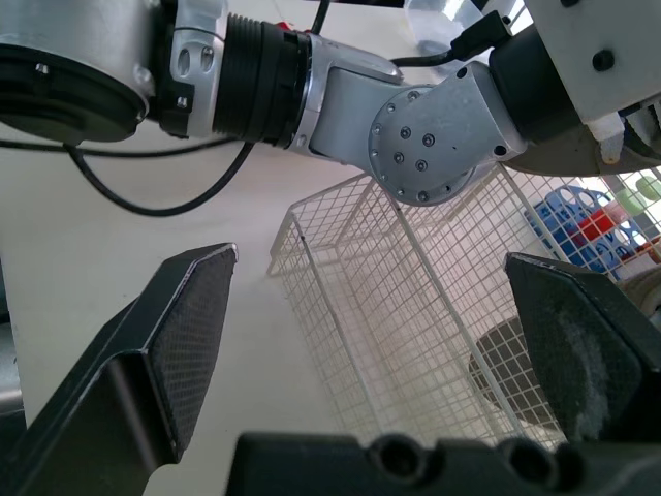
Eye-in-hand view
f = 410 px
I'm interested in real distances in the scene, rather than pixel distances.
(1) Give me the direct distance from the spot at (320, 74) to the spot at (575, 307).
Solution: Roughly 156 millimeters.
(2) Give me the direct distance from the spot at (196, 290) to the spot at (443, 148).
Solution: Roughly 136 millimeters.
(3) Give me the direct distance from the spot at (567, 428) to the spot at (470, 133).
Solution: Roughly 124 millimeters.
